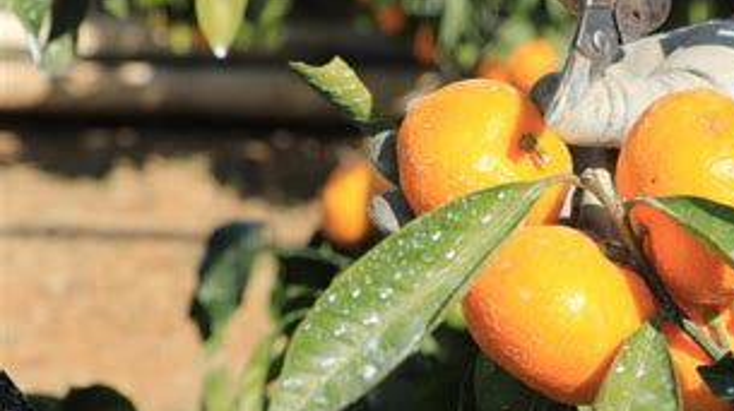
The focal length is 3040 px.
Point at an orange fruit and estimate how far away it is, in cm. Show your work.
Location: (699, 169)
Edge pixels: (694, 90), (703, 304)
Apparent size = √((703 - 694)² + (304 - 90)²) = 214 px
True size ≈ 8.1 cm
Distance = focal length · true size / apparent size = 3040 · 8.1 / 214 = 115.1 cm
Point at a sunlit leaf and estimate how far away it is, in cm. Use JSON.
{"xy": [388, 306], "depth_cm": 110.1}
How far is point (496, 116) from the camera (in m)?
1.18
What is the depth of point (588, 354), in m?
1.14
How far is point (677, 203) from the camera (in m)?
1.12
